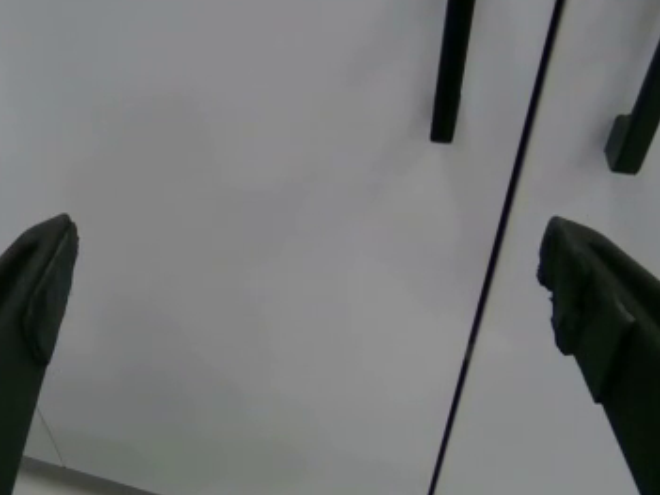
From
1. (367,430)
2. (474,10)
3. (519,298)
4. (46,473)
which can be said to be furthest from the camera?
(46,473)

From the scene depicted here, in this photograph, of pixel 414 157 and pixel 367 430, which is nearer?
pixel 414 157

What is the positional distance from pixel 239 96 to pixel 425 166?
0.101 m

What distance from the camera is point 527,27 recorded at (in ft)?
0.861

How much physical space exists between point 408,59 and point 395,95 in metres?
0.018

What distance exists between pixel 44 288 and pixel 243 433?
445 millimetres

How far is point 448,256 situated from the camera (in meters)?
0.347

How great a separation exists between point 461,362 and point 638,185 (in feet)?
0.504

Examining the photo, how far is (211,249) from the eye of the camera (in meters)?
0.386

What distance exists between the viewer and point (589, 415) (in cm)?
40.3

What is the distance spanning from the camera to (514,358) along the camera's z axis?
0.386 metres

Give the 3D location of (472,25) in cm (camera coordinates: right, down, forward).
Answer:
(5.9, -9.3, 26.5)

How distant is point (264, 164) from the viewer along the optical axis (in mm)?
336

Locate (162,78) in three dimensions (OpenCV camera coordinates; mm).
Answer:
(-88, -89, 315)

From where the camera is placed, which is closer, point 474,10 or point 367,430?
point 474,10

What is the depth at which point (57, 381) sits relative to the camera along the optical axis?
21.46 inches

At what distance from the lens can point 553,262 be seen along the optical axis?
0.127 meters

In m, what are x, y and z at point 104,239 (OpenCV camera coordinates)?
(-0.154, -0.005, 0.405)

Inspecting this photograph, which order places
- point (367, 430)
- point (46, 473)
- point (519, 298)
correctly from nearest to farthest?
point (519, 298) < point (367, 430) < point (46, 473)

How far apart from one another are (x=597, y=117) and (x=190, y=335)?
0.301 m

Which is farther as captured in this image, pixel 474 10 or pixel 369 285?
pixel 369 285

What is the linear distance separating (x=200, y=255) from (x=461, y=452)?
24.0 cm

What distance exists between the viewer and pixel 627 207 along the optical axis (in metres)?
0.309
